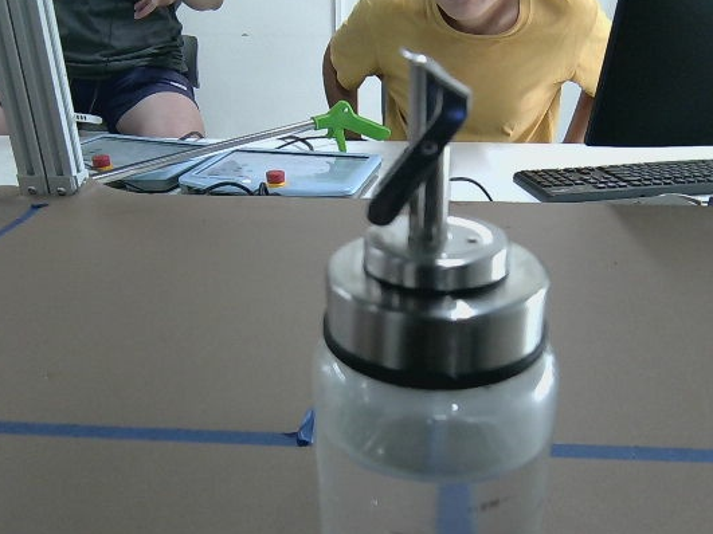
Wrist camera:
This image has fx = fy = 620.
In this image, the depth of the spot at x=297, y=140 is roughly 50.3in.
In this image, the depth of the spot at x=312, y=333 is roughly 17.1in.
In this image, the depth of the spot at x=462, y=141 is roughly 53.2in.
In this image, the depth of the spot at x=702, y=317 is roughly 17.8in.
